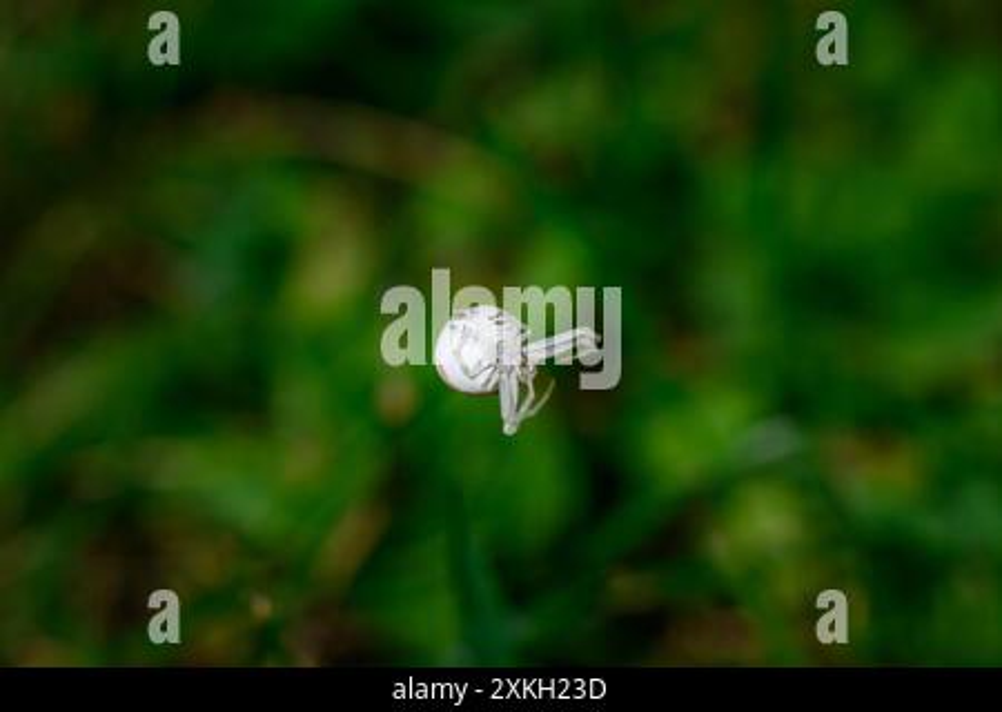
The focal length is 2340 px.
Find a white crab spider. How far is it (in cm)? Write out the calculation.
Pixel: (502, 359)
Edge pixels: (435, 350), (595, 352)
Size in pixels = √((595 − 435)² + (352 − 350)²) = 160 px
Real size ≈ 1.4 cm
Depth = focal length × real size ÷ size in pixels = 2340 × 1.4 ÷ 160 = 20.5 cm
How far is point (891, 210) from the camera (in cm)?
27.0
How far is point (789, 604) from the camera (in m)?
0.243
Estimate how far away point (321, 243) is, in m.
0.274
